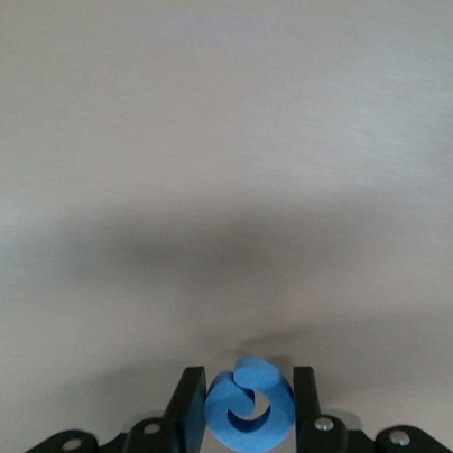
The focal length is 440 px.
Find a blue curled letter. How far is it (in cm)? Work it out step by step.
Pixel: (231, 395)
Opposite edges: (218, 375), (283, 439)
Span in pixels = sqrt((283 - 218)**2 + (439 - 375)**2) = 91 px
Actual span ~ 3.2 cm
Depth = focal length * actual span / span in pixels = 440 * 3.2 / 91 = 15.5 cm
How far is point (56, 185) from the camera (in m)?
0.170
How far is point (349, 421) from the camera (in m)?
0.174
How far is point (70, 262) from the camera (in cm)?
17.3
